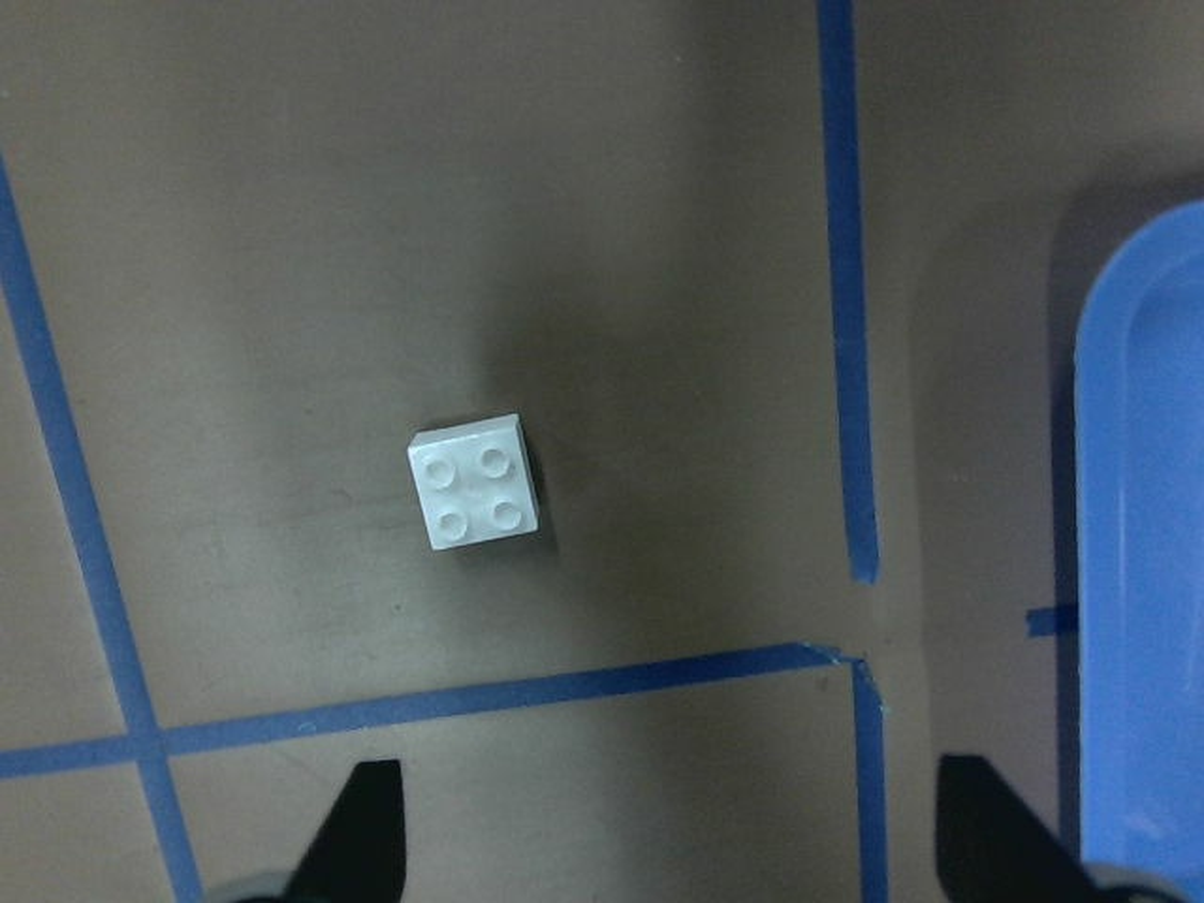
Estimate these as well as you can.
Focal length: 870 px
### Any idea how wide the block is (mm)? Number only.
32

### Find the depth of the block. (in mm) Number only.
249

